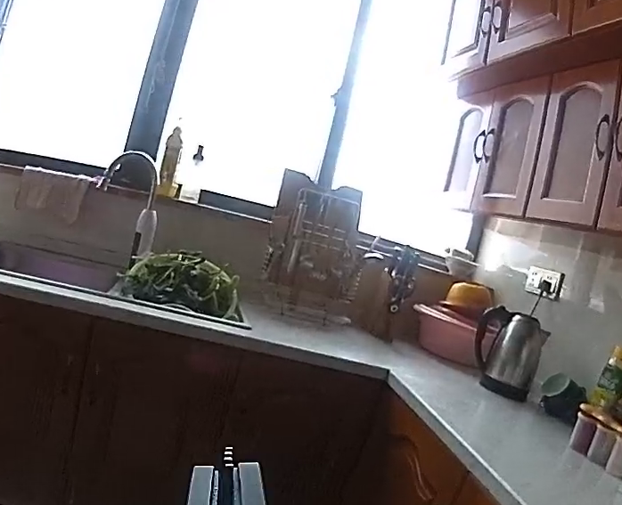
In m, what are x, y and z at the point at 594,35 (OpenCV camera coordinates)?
(0.653, -0.507, 1.061)

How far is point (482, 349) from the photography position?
1.491 m

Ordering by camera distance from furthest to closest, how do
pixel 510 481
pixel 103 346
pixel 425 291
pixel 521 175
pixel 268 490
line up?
pixel 425 291 → pixel 521 175 → pixel 268 490 → pixel 103 346 → pixel 510 481

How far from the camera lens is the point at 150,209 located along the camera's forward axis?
1.579 metres

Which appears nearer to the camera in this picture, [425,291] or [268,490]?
[268,490]

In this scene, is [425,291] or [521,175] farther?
[425,291]

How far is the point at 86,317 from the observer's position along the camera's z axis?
1.161m

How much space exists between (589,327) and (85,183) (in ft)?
5.142

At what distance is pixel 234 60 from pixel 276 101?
219mm

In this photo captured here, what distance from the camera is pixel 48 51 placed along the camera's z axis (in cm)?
178.8

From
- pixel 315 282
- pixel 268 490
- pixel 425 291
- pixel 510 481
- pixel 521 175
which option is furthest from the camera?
pixel 425 291

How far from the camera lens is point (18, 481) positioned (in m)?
1.154

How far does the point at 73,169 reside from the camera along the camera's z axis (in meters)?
1.789

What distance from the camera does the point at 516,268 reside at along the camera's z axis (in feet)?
6.112

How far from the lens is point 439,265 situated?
2.055m

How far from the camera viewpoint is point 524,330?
1.419 metres

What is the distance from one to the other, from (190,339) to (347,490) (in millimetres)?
563

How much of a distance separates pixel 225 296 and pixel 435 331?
675 millimetres

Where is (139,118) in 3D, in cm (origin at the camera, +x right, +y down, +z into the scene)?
(-59.1, -49.0, 185.8)

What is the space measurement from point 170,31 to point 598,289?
164.3 cm

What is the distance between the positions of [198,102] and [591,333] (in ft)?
4.895

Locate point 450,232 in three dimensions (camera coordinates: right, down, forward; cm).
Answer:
(54.9, -9.1, 212.5)

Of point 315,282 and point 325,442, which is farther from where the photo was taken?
point 315,282
